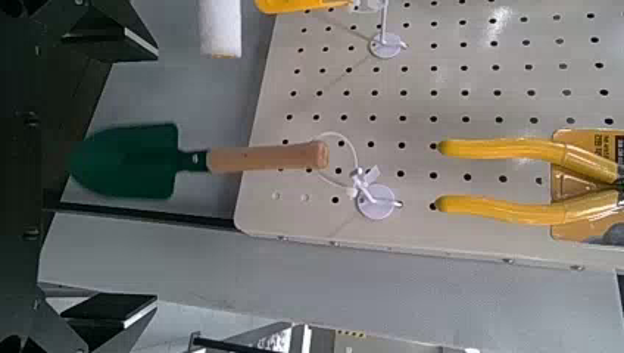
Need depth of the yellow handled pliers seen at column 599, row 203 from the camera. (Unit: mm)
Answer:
180 mm.
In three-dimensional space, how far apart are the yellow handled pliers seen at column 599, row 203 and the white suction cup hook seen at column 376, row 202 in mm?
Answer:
They're about 150 mm apart.
